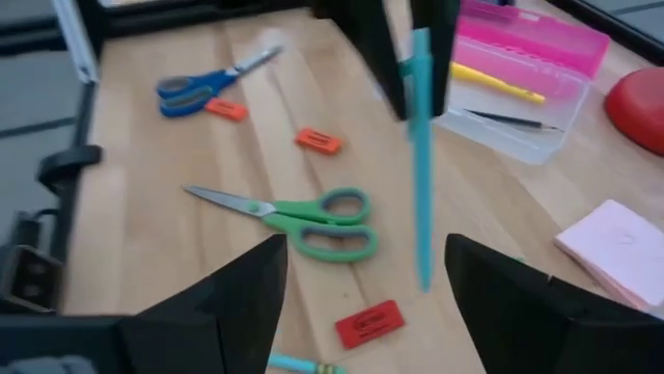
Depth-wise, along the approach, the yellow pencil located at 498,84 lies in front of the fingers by 0.33m.
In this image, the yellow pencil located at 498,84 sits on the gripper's right.
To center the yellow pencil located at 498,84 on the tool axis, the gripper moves 0.19m to the right and 0.03m up.
